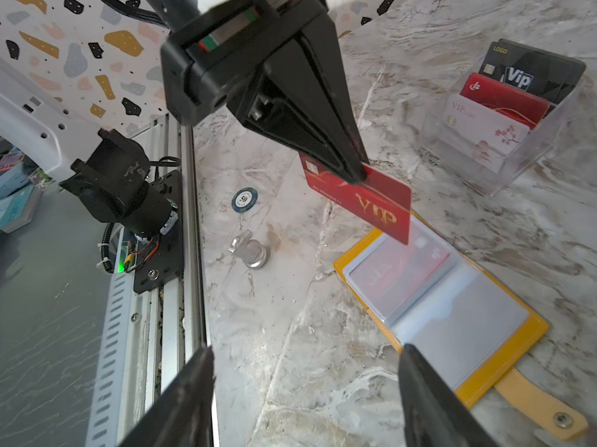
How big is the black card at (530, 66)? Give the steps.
True span ≈ 9.1 cm
Opposite edges: (489, 50), (575, 85)
Span in pixels = √((575 - 489)² + (85 - 50)²) = 93 px
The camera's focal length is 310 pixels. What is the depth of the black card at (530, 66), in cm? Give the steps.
Distance from the camera = focal length × true span / span in pixels = 310 × 9.1 / 93 = 30.3 cm
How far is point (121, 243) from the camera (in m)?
0.47
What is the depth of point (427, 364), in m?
0.08
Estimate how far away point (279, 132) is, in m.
0.18
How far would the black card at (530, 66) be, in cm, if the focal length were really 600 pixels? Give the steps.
Distance from the camera = focal length × true span / span in pixels = 600 × 9.1 / 93 = 58.7 cm
